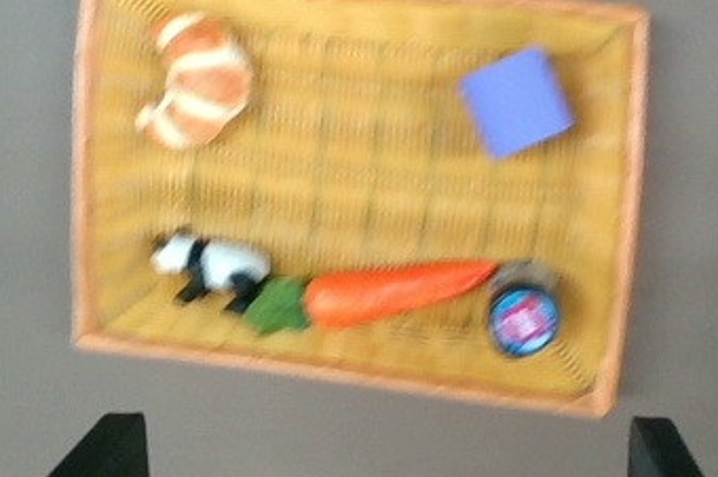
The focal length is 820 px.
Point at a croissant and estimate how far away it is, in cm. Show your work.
Position in the image: (210, 74)
Edges: (186, 146), (208, 17)
Size in pixels = √((208 - 186)² + (146 - 17)²) = 131 px
Real size ≈ 9.6 cm
Distance = focal length × real size / size in pixels = 820 × 9.6 / 131 = 60.1 cm
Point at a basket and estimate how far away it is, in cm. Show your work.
Position in the image: (351, 167)
Edges: (75, 157), (636, 213)
Size in pixels = √((636 - 75)² + (213 - 157)²) = 564 px
Real size ≈ 40.1 cm
Distance = focal length × real size / size in pixels = 820 × 40.1 / 564 = 58.3 cm
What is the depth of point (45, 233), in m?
0.66
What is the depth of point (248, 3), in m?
0.59
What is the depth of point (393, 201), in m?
0.63
